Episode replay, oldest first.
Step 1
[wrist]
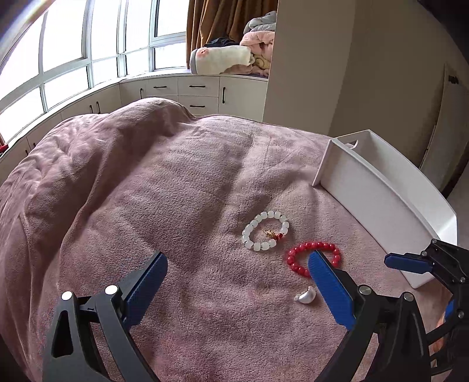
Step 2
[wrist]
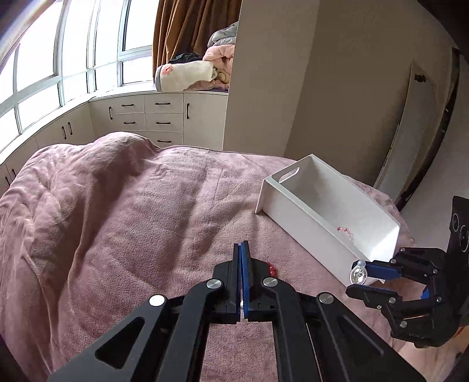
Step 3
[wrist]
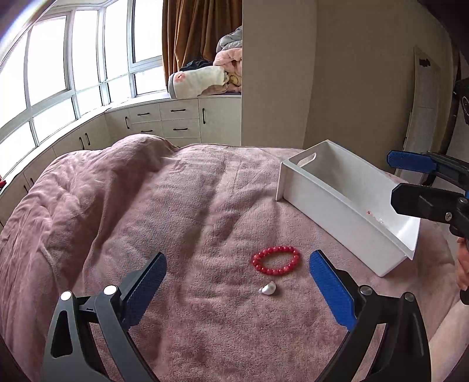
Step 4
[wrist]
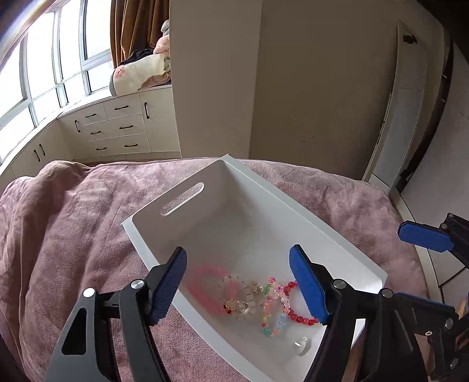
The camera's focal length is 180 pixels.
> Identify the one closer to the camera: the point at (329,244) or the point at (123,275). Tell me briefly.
The point at (329,244), by the look of it.
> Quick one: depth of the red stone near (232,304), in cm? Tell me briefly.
The camera is 22.1 cm from the red stone near (232,304).
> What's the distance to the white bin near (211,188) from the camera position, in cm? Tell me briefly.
28.7 cm or so.
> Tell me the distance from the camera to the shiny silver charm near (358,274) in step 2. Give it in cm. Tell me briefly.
Roughly 14.0 cm.
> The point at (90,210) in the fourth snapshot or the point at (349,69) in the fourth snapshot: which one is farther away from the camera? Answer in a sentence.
The point at (349,69) in the fourth snapshot is the farther one.
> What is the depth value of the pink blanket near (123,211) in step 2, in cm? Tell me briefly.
32.3 cm, roughly.
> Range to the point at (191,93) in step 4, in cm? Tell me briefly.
About 69.5 cm from the camera.
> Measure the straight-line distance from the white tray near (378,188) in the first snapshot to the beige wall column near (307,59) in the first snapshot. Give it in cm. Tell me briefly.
Best guess: 80.8 cm.
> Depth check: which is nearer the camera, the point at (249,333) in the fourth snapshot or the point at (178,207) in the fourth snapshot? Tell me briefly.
Closer: the point at (249,333) in the fourth snapshot
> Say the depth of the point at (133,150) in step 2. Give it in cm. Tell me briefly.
Around 45.1 cm.
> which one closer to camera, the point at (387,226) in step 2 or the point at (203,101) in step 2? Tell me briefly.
I'd say the point at (387,226) in step 2.
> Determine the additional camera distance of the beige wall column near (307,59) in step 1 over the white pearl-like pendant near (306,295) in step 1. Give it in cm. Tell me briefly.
Just about 44.2 cm.
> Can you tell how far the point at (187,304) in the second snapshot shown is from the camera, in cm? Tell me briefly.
It's 7.1 cm away.
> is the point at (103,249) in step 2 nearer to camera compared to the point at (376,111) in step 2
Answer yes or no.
yes
